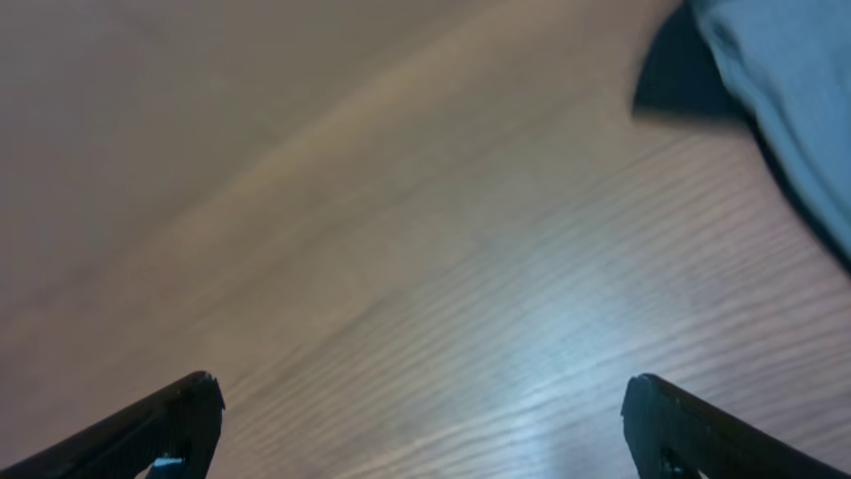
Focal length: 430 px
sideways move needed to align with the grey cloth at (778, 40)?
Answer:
Something like 0.228 m to the right.
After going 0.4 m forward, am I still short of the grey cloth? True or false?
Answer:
False
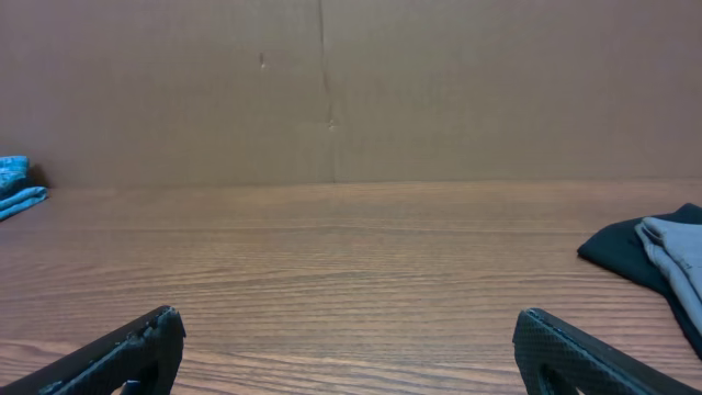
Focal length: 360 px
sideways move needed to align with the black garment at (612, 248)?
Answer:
Something like 0.295 m to the right.
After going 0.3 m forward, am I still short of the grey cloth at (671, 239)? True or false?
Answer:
False
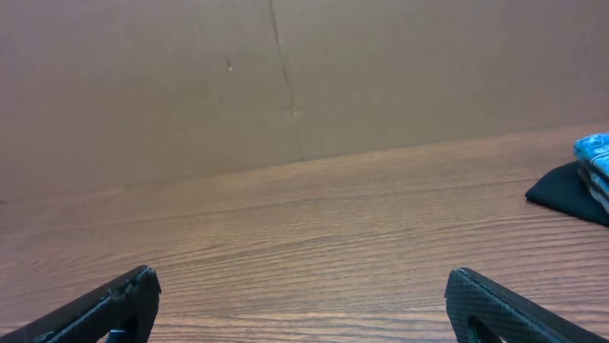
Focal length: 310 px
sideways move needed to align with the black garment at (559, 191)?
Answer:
Something like 0.318 m to the right.
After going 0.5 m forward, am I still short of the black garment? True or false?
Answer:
False
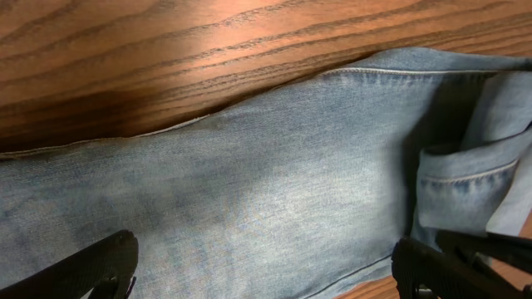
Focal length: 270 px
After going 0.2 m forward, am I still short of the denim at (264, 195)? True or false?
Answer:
False
